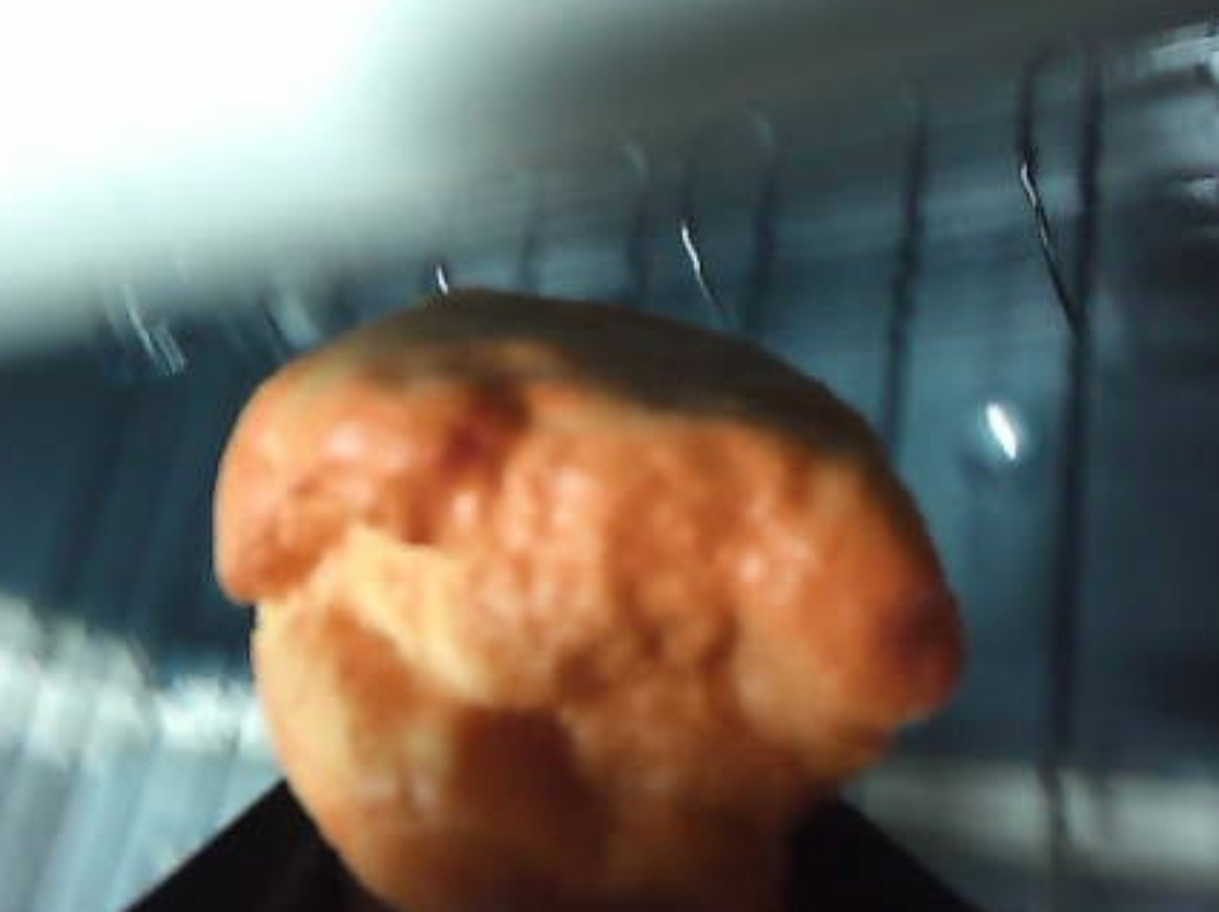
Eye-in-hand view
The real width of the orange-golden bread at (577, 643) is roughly 5 centimetres.
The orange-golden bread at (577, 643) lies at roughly 8 centimetres from the camera.
